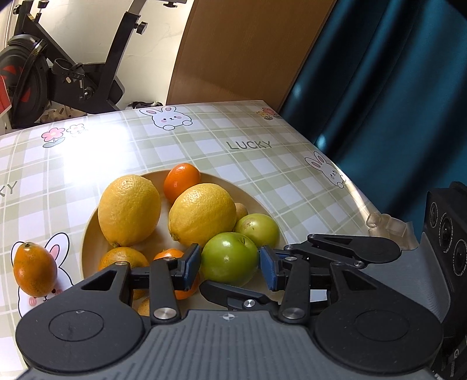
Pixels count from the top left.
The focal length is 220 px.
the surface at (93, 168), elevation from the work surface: 0.0 centimeters.
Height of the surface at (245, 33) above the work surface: 16.0 centimeters.
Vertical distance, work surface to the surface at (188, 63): 4.9 centimeters.
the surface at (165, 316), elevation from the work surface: 11.9 centimeters.
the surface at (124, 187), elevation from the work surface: 5.7 centimeters.
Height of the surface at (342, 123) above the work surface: 6.0 centimeters.
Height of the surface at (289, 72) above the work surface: 10.1 centimeters.
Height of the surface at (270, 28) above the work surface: 19.6 centimeters.
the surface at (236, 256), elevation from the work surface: 6.4 centimeters.
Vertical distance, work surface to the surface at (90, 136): 0.0 centimeters.
